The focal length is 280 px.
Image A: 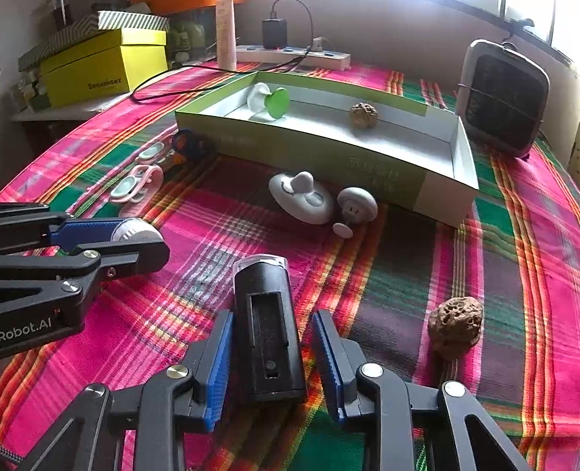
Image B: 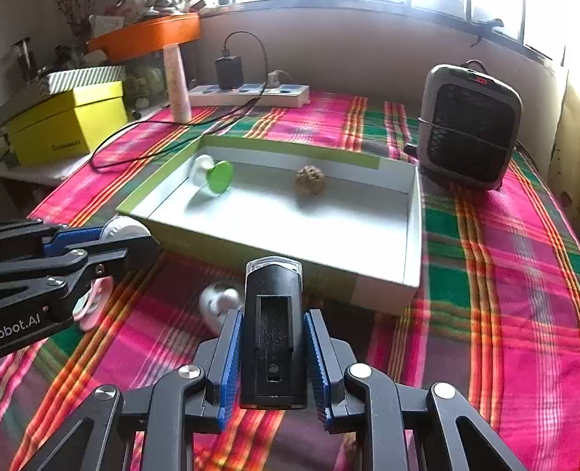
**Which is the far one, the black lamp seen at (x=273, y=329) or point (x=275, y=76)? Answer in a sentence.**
Between the black lamp seen at (x=273, y=329) and point (x=275, y=76), the one lying at greater depth is point (x=275, y=76).

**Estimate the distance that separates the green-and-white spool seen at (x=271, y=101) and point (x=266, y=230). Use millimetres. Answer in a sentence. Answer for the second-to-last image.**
Between the green-and-white spool seen at (x=271, y=101) and point (x=266, y=230), the distance is 160 millimeters.

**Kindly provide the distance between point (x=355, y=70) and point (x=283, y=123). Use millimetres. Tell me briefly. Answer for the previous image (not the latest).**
Going straight from point (x=355, y=70) to point (x=283, y=123) covers 317 millimeters.

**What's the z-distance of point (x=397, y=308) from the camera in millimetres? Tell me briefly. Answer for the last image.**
In camera coordinates, point (x=397, y=308) has a depth of 170 millimeters.

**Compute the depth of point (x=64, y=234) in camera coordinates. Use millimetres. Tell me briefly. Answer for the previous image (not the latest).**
The distance between the lens and point (x=64, y=234) is 115 millimeters.

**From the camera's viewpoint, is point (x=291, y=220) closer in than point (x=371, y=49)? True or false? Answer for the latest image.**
true

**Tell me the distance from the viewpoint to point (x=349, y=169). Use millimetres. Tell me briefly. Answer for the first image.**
Measured from the camera, point (x=349, y=169) is 183 millimeters away.

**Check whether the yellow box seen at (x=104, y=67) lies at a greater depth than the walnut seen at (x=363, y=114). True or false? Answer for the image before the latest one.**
true

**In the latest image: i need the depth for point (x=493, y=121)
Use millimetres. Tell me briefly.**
Along the camera's viewing axis, point (x=493, y=121) is 221 millimeters out.

